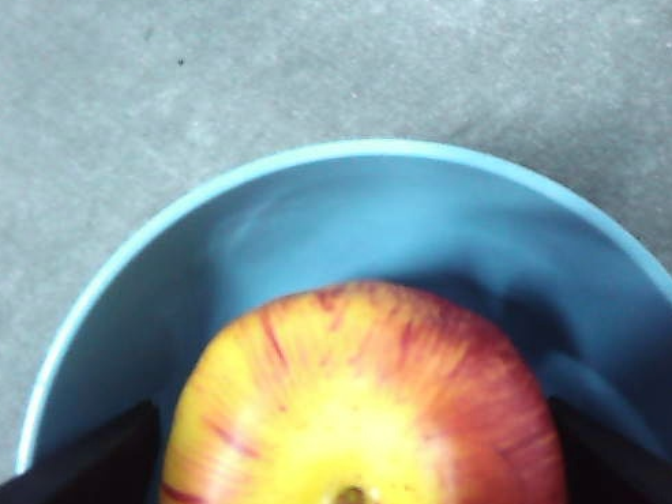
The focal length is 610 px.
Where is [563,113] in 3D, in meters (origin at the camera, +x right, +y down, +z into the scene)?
(0.060, -0.036, 0.162)

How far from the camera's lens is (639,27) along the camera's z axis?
0.163 metres

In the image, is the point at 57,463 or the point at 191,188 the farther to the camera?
the point at 191,188

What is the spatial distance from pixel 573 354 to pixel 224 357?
0.075 m

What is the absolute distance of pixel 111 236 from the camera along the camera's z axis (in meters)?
0.167

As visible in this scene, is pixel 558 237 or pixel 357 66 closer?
pixel 558 237

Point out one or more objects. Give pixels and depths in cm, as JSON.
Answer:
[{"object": "apple", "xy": [359, 451], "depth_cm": 9.2}]

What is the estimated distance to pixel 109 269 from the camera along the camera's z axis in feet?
0.354

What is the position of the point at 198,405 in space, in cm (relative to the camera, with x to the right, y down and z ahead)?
(-2.2, 2.4, 9.7)

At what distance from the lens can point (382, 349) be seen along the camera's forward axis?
94 millimetres

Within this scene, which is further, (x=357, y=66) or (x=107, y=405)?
(x=357, y=66)

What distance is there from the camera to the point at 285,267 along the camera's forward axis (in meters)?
0.141

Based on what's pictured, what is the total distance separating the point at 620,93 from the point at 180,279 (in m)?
0.121

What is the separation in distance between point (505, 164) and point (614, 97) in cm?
7.9

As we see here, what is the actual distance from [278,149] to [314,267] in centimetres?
4.0

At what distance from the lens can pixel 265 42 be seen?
0.171 m

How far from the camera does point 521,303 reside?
137 mm

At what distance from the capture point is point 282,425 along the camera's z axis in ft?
0.305
